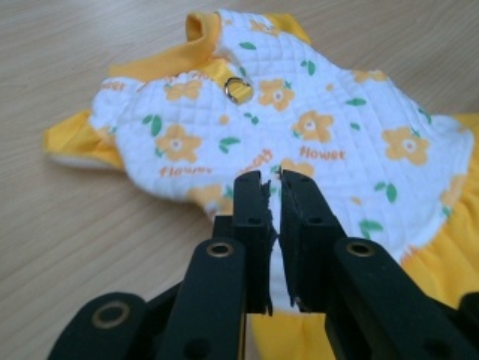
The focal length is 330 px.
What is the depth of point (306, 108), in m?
0.24
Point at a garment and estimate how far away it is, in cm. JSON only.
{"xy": [321, 120], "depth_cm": 22.3}
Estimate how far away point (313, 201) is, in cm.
8.7
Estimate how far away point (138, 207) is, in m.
0.20
